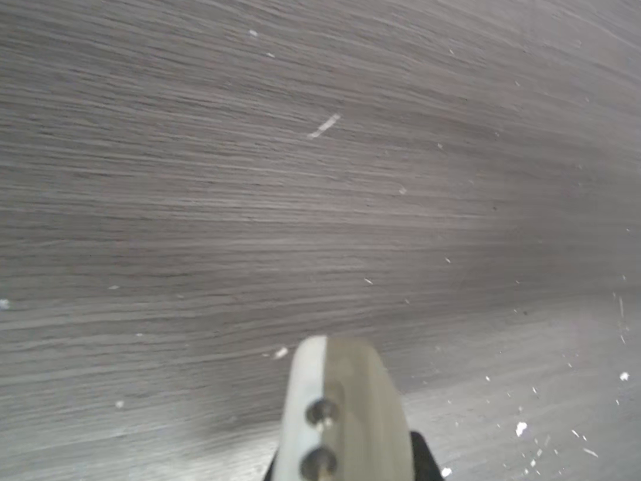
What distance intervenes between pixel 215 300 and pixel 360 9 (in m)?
0.177

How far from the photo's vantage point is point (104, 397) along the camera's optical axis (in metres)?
0.175

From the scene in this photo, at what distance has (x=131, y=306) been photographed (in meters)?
0.180

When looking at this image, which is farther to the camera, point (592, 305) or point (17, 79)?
point (592, 305)

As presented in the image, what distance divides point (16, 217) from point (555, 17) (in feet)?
1.255

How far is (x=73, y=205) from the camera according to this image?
0.172m

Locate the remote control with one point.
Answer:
(339, 433)

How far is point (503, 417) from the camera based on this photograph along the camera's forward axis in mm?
270

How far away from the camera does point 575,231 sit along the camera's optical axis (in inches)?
12.19

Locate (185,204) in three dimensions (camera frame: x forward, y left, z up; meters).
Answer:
(0.190, 0.062, 0.016)

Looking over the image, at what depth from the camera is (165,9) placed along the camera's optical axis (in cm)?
18.8

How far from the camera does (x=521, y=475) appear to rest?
0.904ft

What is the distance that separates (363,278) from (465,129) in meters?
0.124

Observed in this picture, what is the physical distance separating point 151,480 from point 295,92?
0.187 m

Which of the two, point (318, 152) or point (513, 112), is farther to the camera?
point (513, 112)

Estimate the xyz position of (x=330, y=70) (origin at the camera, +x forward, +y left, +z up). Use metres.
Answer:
(0.222, -0.007, 0.091)

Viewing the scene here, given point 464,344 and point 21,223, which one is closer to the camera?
point 21,223

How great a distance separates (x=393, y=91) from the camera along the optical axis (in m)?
0.239
